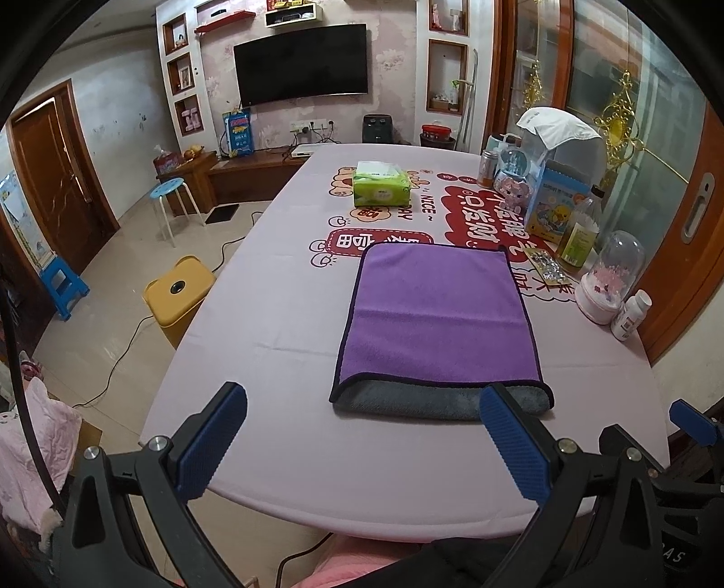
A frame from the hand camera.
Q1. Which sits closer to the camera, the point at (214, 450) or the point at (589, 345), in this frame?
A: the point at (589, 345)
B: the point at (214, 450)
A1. B

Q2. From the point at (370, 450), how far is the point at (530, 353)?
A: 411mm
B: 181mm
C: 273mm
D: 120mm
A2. C

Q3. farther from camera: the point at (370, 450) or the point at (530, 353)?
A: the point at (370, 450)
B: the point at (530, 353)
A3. B

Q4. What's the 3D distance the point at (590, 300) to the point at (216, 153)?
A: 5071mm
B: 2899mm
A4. B

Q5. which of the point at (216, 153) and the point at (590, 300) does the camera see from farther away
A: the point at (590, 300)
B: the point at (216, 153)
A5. B

